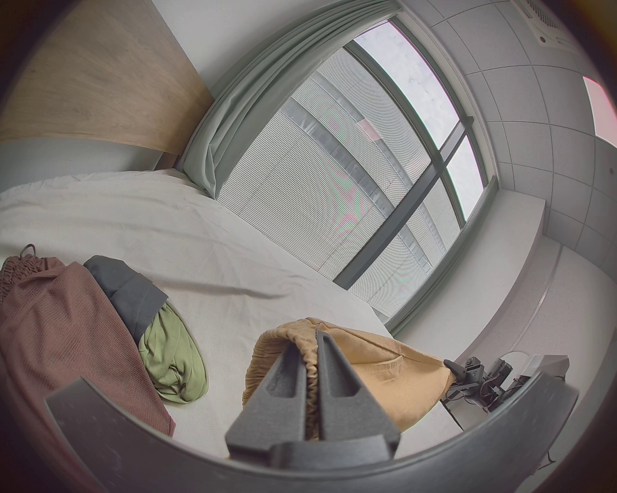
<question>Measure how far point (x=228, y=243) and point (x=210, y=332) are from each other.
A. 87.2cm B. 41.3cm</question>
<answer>B</answer>
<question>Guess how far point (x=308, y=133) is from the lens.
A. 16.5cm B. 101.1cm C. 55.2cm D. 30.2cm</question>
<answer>B</answer>
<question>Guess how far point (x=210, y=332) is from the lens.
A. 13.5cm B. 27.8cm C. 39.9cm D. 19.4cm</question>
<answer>B</answer>
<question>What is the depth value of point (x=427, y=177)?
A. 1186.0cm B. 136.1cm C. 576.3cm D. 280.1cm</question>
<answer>B</answer>
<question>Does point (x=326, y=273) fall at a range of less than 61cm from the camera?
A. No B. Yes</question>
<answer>A</answer>
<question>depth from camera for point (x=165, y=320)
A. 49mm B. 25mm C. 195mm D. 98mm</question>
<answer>C</answer>
